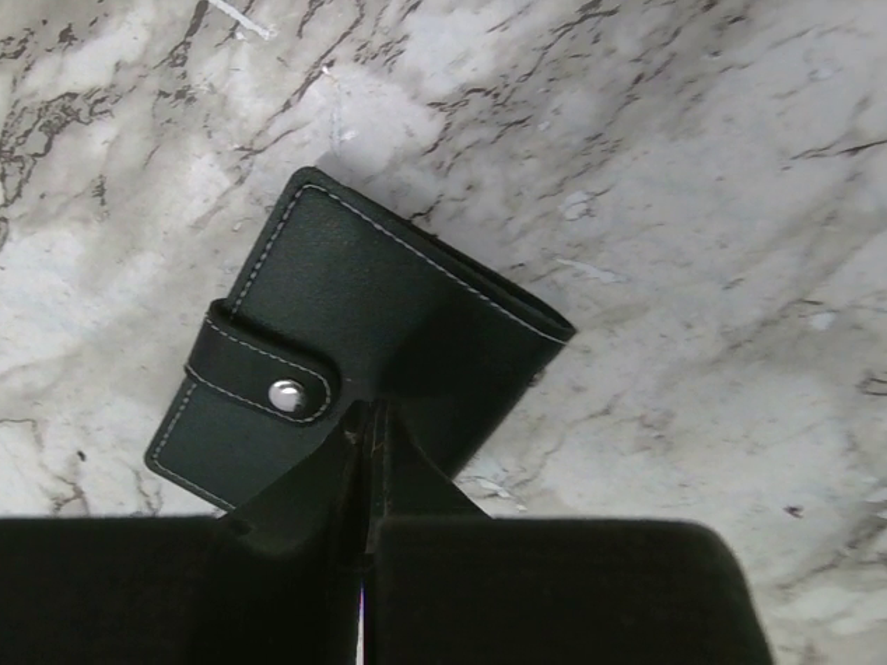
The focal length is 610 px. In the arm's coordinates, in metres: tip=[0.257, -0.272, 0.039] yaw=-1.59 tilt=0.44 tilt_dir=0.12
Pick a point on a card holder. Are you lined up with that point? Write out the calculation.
Card holder: pixel (364, 315)
Spot straight below the gripper: (376, 387)
Gap right in the picture ≈ -0.002 m
Gap up in the picture ≈ 0.021 m
Picture right, in the arm's axes = (cos(yaw), sin(yaw)) = (cos(-1.59), sin(-1.59)) = (-0.019, -1.000)
Picture up, in the arm's axes = (-sin(yaw), cos(yaw)) = (1.000, -0.019)
Move = gap right · picture right + gap up · picture up = -0.002 · (-0.019, -1.000) + 0.021 · (1.000, -0.019) = (0.021, 0.002) m
New position = tip + move = (0.257, -0.272) + (0.021, 0.002) = (0.278, -0.270) m
Length of the move = √(0.021² + 0.002²) = 0.021 m
Lined up (within 0.02 m)? 0.021 ≥ 0.02, so no
